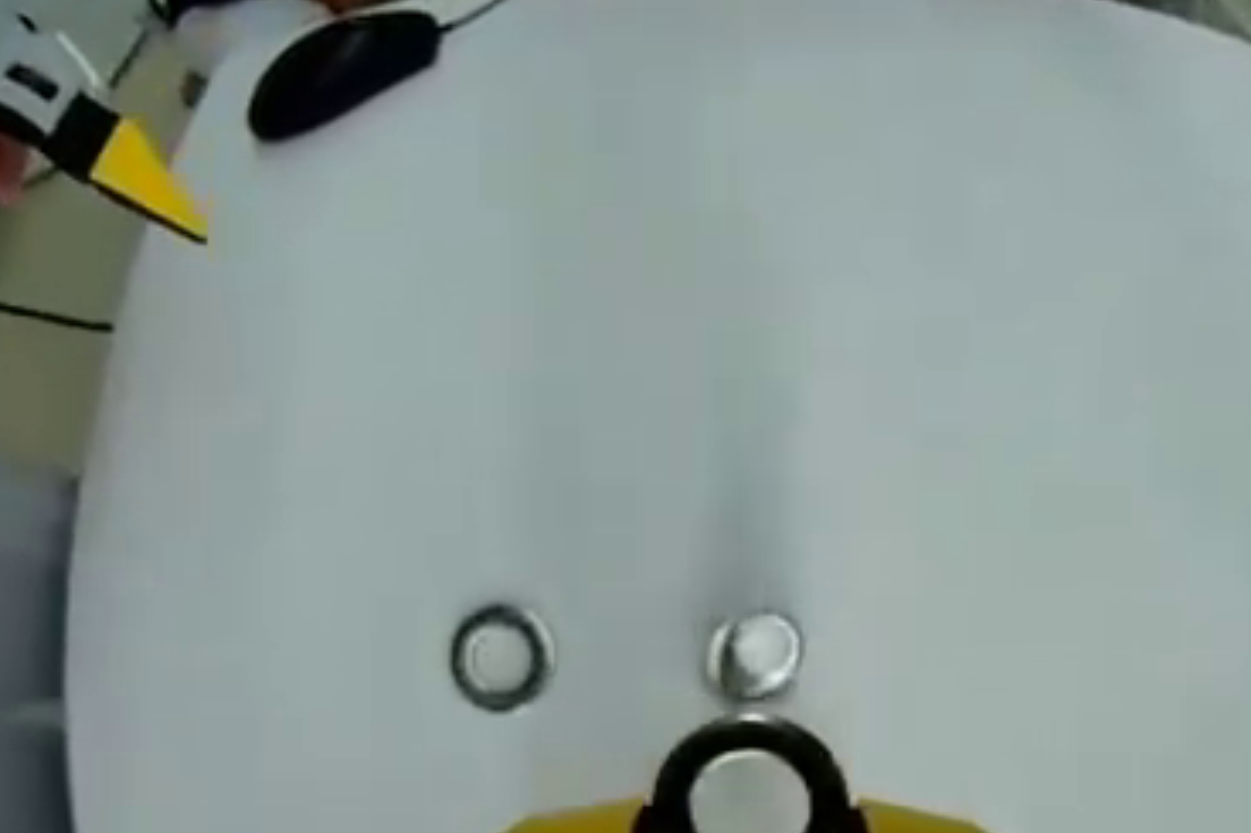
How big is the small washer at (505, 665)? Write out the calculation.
True size ≈ 3.3 cm
Endpoints: (478, 609), (523, 701)
Size in the image = sqrt((523 - 478)^2 + (701 - 609)^2) = 102 px
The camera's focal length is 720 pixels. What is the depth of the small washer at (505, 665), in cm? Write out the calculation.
Distance = focal length * true size / size in the image = 720 * 3.3 / 102 = 23.3 cm
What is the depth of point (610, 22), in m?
0.313
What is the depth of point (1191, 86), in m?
0.327
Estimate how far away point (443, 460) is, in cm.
24.3
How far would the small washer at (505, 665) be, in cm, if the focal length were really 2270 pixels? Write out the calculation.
Distance = focal length * true size / size in the image = 2270 * 3.3 / 102 = 73.4 cm
